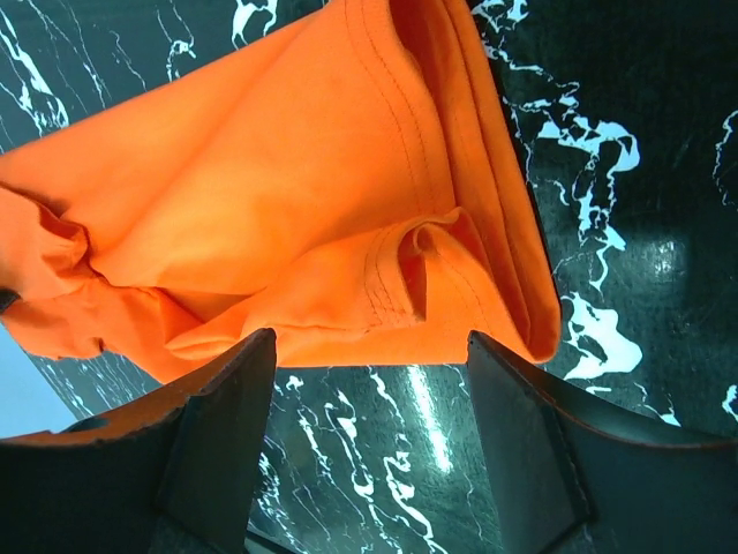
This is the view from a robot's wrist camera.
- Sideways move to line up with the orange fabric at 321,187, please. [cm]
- 2.0 centimeters left
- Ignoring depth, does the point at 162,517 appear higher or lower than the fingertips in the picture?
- lower
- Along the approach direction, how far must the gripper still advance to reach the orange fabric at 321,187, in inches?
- 2.9 inches
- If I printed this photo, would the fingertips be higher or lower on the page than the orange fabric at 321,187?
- lower
